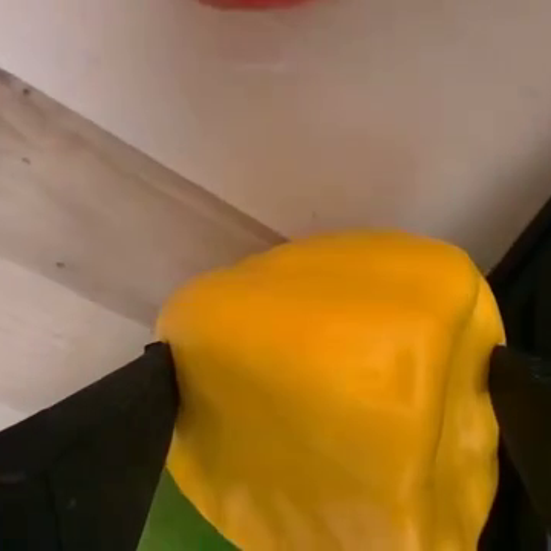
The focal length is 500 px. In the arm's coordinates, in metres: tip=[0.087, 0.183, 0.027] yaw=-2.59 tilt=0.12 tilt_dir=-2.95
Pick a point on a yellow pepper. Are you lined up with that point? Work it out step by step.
Yellow pepper: at (332, 337)
Where the gripper would land: (344, 363)
Error right in the image ≈ -0.006 m
Error up in the image ≈ 0.014 m
Image right, in the arm's axes = (cos(yaw), sin(yaw)) = (cos(-2.59), sin(-2.59)) = (-0.852, -0.524)
Image up, in the arm's axes = (-sin(yaw), cos(yaw)) = (0.524, -0.852)
Move = error right × image right + error up × image up = -0.006 × (-0.852, -0.524) + 0.014 × (0.524, -0.852) = (0.012, -0.009) m
New position = tip + move = (0.087, 0.183) + (0.012, -0.009) = (0.099, 0.174) m
Length of the move = √(0.012² + (-0.009)²) = 0.015 m
Lined up (within 0.02 m)? 0.015 < 0.02, so yes
